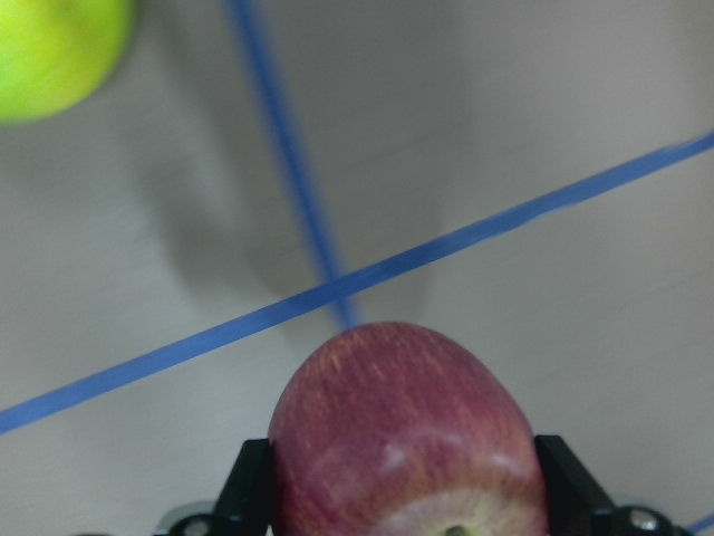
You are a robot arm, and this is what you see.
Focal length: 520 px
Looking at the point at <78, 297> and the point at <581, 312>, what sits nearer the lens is the point at <78, 297>.
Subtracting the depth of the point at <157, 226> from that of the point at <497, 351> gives 50 millimeters.
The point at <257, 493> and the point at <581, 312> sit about 206 millimeters from each other.
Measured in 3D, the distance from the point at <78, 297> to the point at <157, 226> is 46 millimeters.
